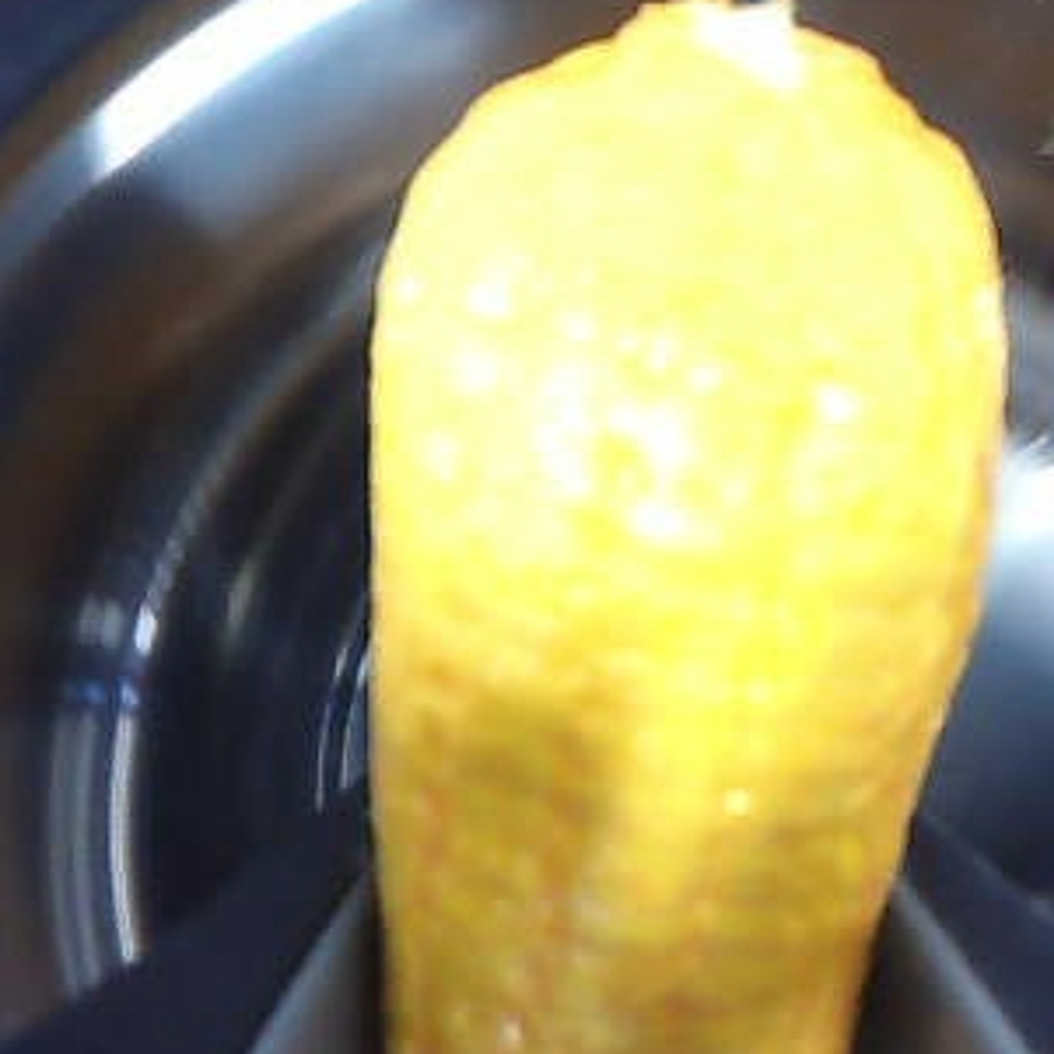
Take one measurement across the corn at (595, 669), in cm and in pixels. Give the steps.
Actual size ≈ 3.6 cm
Opposite edges: (374, 664), (955, 679)
Apparent size = √((955 - 374)² + (679 - 664)²) = 581 px
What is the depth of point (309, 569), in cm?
22.3
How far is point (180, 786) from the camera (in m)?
0.218
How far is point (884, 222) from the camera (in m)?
0.092
